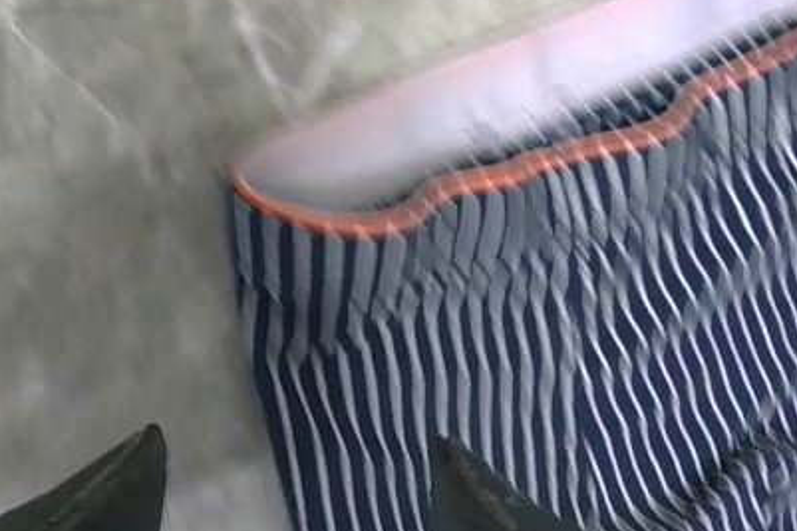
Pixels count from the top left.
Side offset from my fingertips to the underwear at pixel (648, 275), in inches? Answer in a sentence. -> The side-to-side move that centers the gripper on the underwear at pixel (648, 275) is 3.9 inches right.
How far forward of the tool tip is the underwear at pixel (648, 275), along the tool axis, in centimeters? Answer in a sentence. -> Counting only the direction the gripper points, the underwear at pixel (648, 275) is ahead of the jaw tips by 8.2 centimeters.
